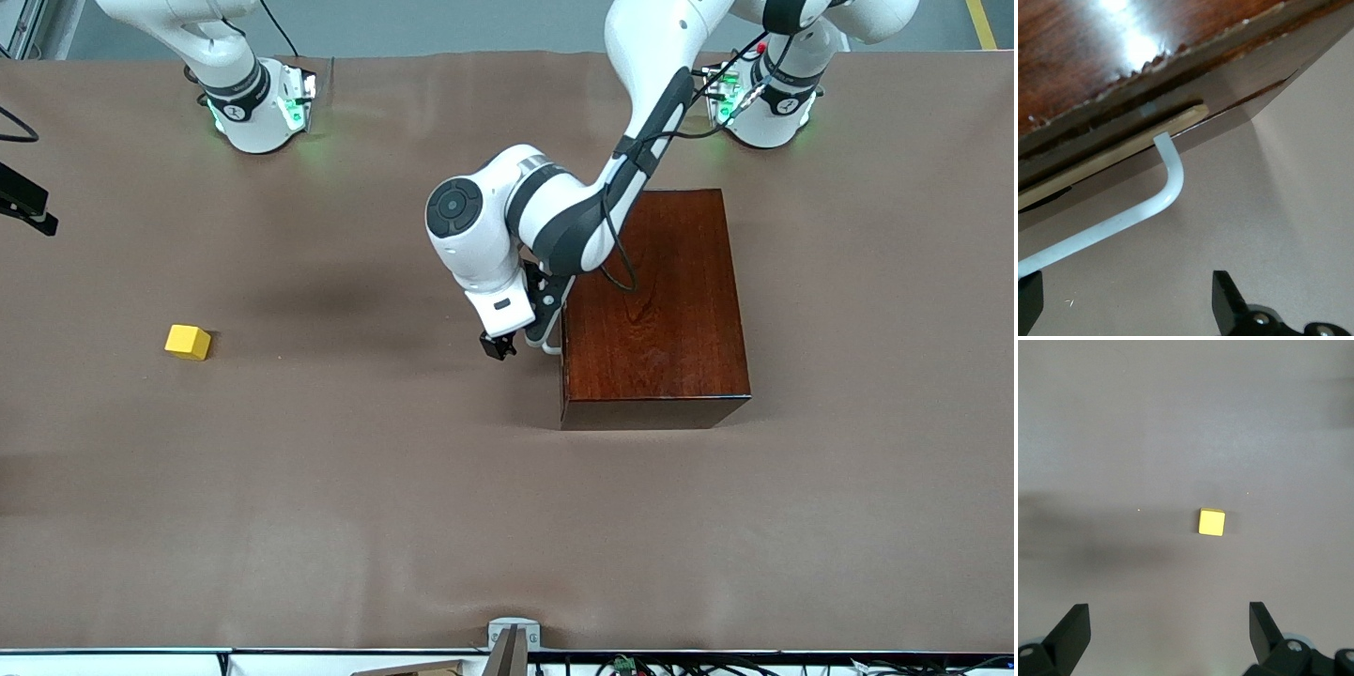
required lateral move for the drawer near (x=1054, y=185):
Left
